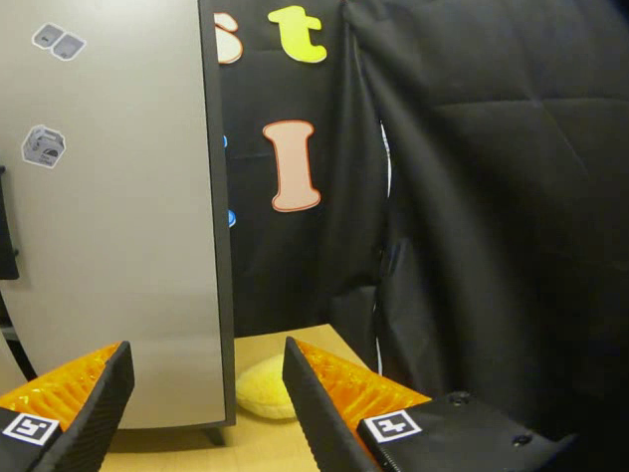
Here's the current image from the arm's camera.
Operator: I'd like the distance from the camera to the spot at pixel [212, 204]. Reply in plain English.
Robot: It's roughly 29.8 cm from the lens.
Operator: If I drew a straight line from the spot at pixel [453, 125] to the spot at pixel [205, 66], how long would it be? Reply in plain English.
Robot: It's about 73.0 cm.
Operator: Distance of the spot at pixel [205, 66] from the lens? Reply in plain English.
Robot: It's roughly 25.6 cm from the lens.
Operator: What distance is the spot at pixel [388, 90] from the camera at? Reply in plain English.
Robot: Approximately 94.0 cm.
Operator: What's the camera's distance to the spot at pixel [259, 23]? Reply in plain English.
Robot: About 80.3 cm from the camera.
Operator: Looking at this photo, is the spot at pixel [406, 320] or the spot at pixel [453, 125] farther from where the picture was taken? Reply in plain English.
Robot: The farther one is the spot at pixel [406, 320].
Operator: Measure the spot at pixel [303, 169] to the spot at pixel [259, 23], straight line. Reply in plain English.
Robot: Just about 57.0 cm.
